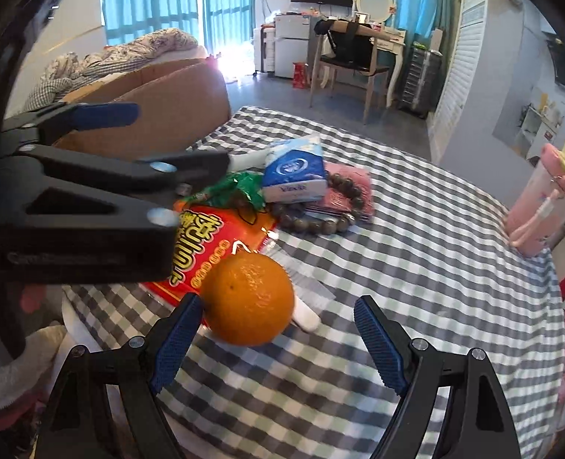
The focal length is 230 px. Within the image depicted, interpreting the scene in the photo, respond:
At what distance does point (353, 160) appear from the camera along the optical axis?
0.832ft

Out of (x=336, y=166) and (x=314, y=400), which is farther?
(x=336, y=166)

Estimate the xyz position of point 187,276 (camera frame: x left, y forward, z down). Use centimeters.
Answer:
(6.9, 15.4, 3.4)

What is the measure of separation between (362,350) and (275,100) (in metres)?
1.946

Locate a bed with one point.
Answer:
[124, 60]

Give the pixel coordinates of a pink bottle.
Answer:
(539, 205)

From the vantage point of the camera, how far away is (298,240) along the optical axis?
180 mm

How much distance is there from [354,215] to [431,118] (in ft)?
6.581

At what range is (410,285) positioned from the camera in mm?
153

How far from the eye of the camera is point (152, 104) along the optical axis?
183mm

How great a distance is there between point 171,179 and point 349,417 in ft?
0.483

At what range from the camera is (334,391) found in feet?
0.350

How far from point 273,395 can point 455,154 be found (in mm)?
1294

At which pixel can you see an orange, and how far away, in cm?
(248, 299), 10.4 cm

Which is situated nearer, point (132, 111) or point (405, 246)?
point (132, 111)

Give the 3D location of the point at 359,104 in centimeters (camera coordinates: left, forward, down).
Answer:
(-68.2, 171.9, -110.1)

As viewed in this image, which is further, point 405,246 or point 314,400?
point 405,246

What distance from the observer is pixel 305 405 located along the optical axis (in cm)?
10.3

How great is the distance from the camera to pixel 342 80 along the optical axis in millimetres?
2104

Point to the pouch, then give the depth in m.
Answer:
[209, 245], 0.170 m

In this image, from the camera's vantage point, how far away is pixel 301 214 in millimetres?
196
